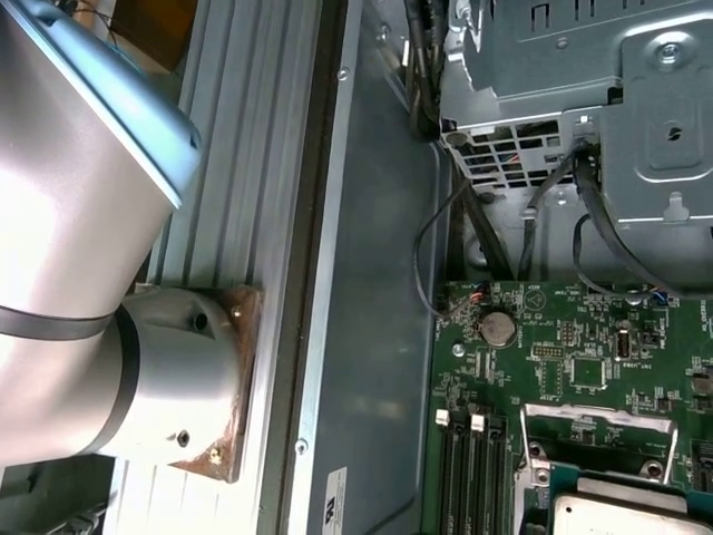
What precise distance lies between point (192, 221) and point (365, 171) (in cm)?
7.3

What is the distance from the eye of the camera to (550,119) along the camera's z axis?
0.276ft

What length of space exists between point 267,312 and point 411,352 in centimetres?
4.7

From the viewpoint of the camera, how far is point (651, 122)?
0.079 meters

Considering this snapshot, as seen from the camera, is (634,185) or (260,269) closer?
(634,185)

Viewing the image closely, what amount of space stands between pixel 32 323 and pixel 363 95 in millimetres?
72

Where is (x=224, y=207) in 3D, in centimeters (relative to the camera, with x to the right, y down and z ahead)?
(-4.0, -2.1, 13.5)

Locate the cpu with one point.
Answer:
(624, 515)

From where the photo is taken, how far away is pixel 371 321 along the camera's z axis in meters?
0.088

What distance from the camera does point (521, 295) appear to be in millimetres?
104

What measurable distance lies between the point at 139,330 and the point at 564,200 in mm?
107

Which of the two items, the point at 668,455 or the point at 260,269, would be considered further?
the point at 260,269

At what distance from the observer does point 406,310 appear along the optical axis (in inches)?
3.96

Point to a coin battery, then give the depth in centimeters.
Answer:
(497, 327), 10.4 centimeters

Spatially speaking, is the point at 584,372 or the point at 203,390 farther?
the point at 203,390

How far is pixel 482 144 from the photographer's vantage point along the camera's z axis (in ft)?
0.305

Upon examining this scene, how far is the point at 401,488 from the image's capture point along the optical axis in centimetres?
9.9

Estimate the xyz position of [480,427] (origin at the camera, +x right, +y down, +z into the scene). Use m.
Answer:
(0.030, 0.036, 0.103)

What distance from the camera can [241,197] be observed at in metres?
0.134
